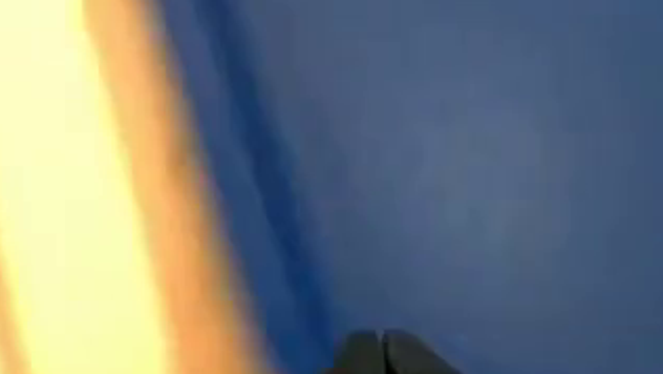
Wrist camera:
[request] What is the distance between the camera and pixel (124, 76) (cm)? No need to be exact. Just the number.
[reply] 18
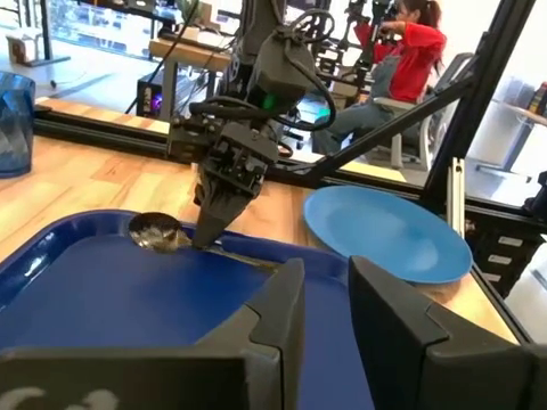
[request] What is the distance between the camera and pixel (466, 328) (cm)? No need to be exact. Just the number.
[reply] 6
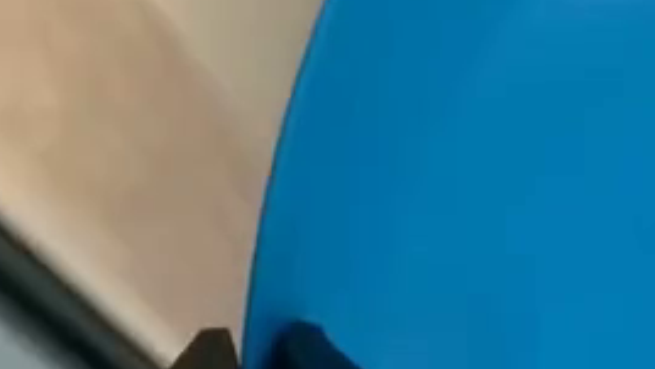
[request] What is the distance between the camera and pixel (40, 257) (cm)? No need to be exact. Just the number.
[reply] 16
